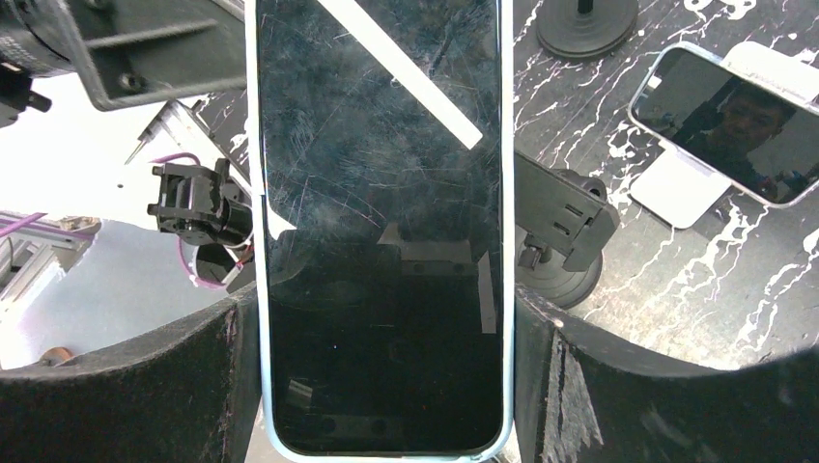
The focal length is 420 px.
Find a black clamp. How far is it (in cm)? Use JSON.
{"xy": [197, 214], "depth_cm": 47.1}
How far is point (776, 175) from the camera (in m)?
0.323
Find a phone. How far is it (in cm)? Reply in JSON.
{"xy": [380, 76], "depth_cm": 11.1}
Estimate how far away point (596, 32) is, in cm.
47.3
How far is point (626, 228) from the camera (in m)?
0.425
